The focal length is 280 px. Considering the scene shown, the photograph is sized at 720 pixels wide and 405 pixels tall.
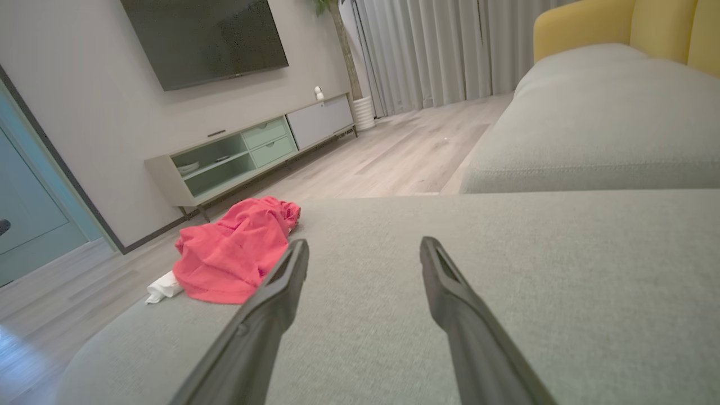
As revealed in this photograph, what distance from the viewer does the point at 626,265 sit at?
0.658 feet

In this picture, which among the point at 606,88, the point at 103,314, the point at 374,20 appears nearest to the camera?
the point at 606,88

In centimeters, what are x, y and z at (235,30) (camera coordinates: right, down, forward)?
(-103.4, -162.3, 225.3)

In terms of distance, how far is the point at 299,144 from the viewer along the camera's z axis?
2497 millimetres

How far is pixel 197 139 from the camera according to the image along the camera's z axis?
2.17m

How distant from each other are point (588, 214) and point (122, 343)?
0.55 m

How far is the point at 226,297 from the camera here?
329 mm

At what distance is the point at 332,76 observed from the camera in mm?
3379

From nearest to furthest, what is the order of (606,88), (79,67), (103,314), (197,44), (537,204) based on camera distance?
(537,204) → (606,88) → (103,314) → (79,67) → (197,44)

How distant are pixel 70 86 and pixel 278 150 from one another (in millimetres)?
1313

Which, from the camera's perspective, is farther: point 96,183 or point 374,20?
point 374,20

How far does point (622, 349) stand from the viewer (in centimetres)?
15.3

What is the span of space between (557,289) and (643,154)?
1.349 feet

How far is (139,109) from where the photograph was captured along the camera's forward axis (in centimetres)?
183.5

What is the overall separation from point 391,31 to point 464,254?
4054mm

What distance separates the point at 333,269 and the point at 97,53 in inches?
92.33

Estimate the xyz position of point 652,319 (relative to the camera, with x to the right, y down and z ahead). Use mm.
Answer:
(179, 58, 160)

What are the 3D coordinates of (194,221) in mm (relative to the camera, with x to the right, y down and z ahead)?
(-1230, -23, 2038)

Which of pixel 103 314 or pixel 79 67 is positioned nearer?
pixel 103 314

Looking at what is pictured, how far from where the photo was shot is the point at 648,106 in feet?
1.76

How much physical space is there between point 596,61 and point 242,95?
251.7cm

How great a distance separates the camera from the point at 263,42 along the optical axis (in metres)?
2.47
